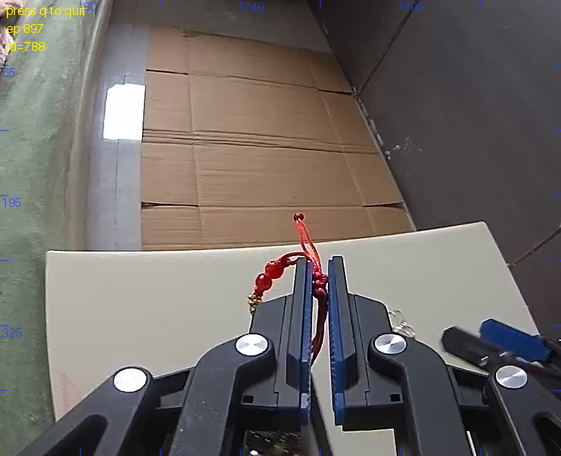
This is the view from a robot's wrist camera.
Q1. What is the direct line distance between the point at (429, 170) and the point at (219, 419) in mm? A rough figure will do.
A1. ~1004 millimeters.

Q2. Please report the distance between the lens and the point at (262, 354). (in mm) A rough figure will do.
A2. ~81 millimeters.

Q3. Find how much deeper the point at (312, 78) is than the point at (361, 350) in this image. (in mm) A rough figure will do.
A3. ~1151 millimeters.

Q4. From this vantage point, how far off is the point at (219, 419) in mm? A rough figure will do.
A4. ~62 millimeters.

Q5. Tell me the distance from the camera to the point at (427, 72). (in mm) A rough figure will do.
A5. ~940 millimeters.

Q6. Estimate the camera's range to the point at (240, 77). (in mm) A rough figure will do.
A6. ~1114 millimeters.

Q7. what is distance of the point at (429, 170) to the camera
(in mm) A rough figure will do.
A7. ~965 millimeters.

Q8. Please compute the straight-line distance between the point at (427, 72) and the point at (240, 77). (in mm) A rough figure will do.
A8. ~550 millimeters.

